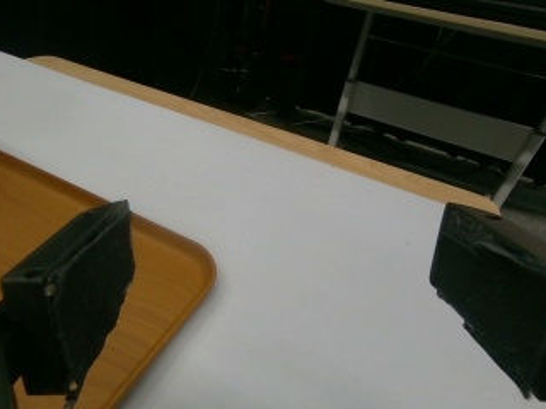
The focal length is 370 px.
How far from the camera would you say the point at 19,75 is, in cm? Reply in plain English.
Measured from the camera, the point at 19,75 is 52.2 centimetres away.
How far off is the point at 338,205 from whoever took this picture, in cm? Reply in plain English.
The range from the camera to the point at 338,205 is 38.6 centimetres.
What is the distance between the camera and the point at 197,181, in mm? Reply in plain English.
The point at 197,181 is at a depth of 374 millimetres.
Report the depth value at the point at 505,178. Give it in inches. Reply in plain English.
In this image, the depth of the point at 505,178 is roughly 61.5 inches.
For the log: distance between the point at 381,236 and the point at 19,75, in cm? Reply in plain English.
The point at 381,236 and the point at 19,75 sit about 55.2 centimetres from each other.
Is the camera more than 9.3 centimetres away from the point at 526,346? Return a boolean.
false
